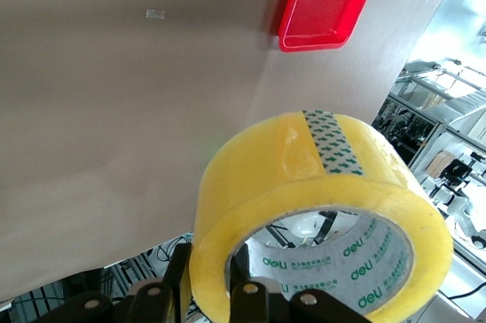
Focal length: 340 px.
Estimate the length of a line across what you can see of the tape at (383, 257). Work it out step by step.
Real size ~ 9.6 cm
Edges: (196, 219), (443, 220)
Size in the image = sqrt((443 - 196)**2 + (220 - 219)**2) = 247 px
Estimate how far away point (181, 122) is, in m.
0.725
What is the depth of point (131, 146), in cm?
67.6
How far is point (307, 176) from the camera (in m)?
0.122
